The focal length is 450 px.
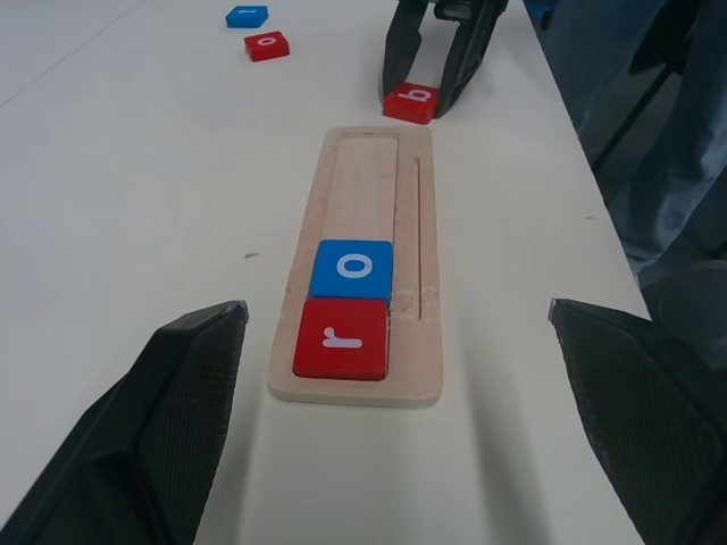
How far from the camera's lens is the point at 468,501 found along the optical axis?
12.5 cm

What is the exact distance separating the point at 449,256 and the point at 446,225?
0.018m

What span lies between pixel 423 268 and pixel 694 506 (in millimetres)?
123

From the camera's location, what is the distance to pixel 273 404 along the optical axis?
14.5 cm

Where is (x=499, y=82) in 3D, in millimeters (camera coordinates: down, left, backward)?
(-122, -86, -283)

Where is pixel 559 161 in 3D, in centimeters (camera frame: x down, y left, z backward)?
(-5.7, -10.0, -22.8)

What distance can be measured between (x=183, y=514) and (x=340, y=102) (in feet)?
0.805

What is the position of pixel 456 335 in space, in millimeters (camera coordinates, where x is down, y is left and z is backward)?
(22, -33, -160)

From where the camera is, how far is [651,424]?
70 mm

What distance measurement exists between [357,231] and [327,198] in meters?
0.027

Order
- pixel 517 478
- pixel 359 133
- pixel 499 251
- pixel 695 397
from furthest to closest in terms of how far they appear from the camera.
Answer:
pixel 359 133
pixel 499 251
pixel 517 478
pixel 695 397

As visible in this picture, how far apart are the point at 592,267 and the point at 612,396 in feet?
0.383

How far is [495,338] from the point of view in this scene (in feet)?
0.520

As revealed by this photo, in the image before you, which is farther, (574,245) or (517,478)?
(574,245)

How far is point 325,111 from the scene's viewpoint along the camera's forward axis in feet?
0.860

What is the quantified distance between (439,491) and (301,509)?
1.54 inches

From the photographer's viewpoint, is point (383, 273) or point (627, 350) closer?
point (627, 350)

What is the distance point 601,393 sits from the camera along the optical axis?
83 millimetres

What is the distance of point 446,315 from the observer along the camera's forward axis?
0.167m

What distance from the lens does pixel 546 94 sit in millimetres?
273

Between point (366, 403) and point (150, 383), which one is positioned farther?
point (366, 403)

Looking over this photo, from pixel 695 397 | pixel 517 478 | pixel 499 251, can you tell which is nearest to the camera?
pixel 695 397

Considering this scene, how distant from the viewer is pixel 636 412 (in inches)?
2.86
